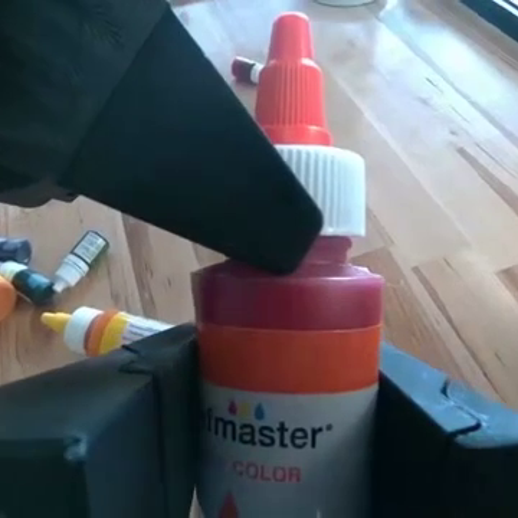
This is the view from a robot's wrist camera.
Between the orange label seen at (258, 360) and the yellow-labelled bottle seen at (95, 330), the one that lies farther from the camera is the yellow-labelled bottle.
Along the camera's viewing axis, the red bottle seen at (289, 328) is 7 cm out.
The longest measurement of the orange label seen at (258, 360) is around 3 cm.
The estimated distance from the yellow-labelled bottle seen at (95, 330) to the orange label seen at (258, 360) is 21 cm.
